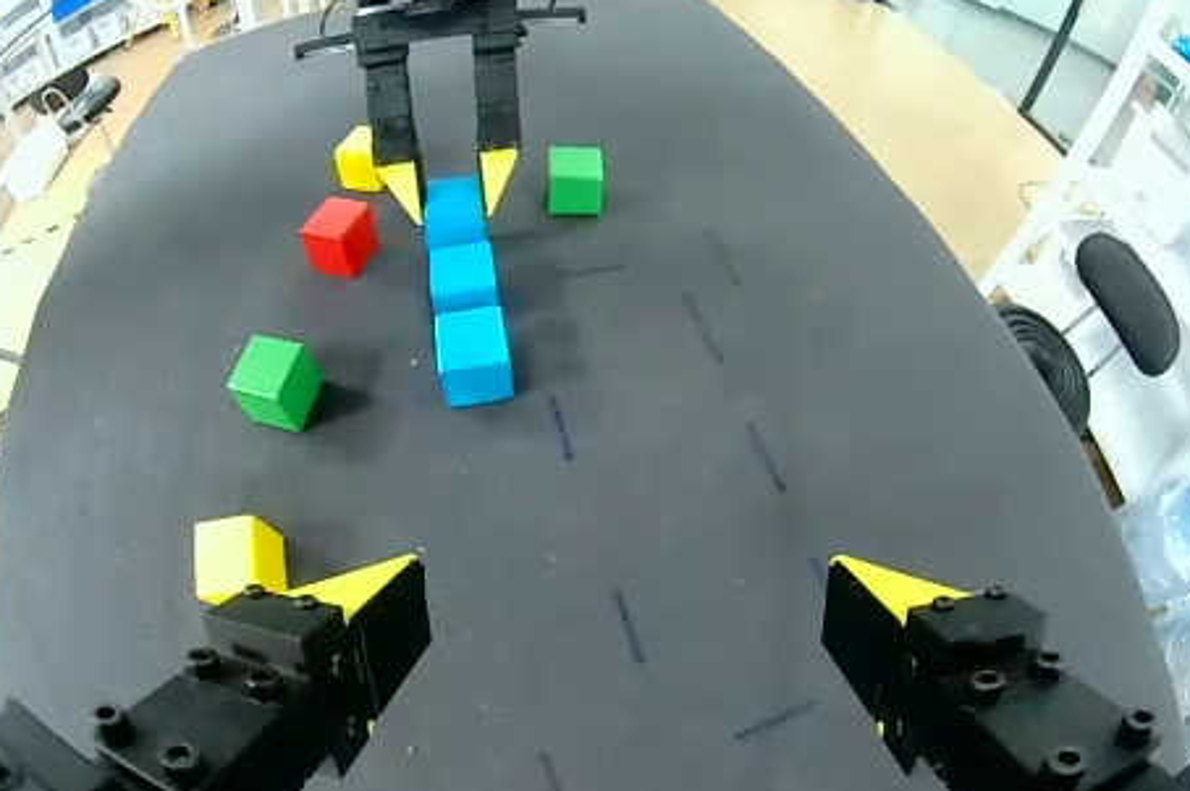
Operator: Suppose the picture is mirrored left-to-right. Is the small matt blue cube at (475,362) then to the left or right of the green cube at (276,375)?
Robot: Left.
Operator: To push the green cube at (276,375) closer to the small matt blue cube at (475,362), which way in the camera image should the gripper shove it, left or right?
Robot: Right.
